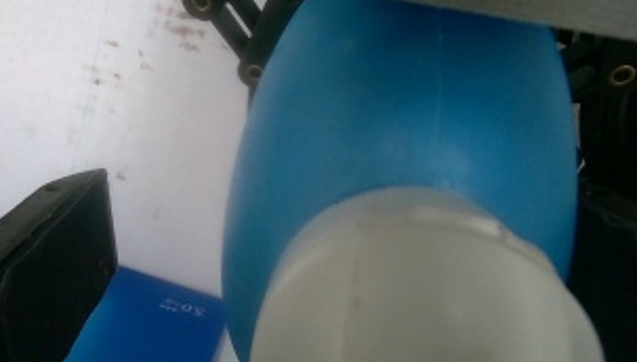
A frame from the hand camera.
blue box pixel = (127,337)
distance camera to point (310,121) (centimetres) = 7.5
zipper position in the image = no zipper in this image
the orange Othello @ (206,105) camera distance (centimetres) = not visible
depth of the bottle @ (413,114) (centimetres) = 7.1
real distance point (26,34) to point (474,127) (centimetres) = 36.9
